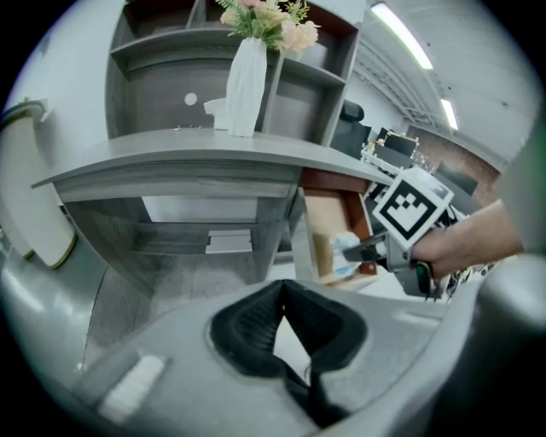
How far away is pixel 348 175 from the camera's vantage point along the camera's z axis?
250mm

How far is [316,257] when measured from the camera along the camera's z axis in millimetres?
259

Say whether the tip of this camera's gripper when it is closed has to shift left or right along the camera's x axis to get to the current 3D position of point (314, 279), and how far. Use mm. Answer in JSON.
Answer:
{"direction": "right", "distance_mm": 54}

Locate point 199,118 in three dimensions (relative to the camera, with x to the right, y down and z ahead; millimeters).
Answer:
(-301, -382, 383)

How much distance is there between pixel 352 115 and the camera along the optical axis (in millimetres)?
730

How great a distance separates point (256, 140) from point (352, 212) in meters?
0.30

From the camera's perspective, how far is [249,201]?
656 millimetres

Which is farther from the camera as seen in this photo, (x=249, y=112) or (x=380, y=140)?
(x=380, y=140)

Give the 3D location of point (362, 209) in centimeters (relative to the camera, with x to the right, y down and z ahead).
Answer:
(21.8, -1.8, 29.6)

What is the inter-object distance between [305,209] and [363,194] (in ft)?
0.64

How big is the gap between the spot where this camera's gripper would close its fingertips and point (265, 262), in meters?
0.38

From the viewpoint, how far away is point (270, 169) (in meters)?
0.20

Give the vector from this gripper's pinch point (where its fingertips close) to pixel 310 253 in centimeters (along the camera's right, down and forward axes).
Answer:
(4.8, 0.8, 10.0)

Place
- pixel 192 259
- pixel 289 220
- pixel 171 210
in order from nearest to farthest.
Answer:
pixel 289 220
pixel 171 210
pixel 192 259

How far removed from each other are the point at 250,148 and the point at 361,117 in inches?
44.80

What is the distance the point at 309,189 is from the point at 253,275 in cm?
62.2

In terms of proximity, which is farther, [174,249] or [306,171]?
[174,249]

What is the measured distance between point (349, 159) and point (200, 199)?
0.64m

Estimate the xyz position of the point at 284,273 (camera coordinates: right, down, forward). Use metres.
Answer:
(0.035, 0.260, 0.558)

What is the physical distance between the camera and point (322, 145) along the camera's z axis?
1.615ft

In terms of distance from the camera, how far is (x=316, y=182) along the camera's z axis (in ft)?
0.80

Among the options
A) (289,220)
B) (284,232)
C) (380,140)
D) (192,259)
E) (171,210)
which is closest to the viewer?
(289,220)

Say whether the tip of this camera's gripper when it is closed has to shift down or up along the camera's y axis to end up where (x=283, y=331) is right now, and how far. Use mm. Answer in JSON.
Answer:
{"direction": "down", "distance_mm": 488}

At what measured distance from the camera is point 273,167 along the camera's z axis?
19.9 centimetres

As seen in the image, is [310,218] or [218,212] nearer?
[310,218]

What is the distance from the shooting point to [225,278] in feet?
2.19

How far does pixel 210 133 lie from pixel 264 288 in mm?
308
